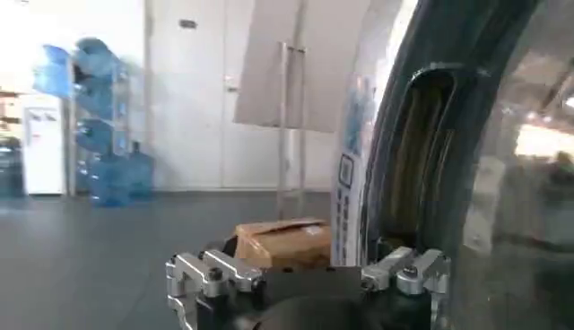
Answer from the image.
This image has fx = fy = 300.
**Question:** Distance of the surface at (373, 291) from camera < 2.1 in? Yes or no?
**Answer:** No.

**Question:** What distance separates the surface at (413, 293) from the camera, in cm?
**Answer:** 12.9 cm.

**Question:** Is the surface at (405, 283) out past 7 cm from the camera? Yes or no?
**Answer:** Yes.

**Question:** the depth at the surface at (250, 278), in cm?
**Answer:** 13.0 cm.

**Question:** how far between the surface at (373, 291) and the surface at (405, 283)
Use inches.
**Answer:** 0.6 in.

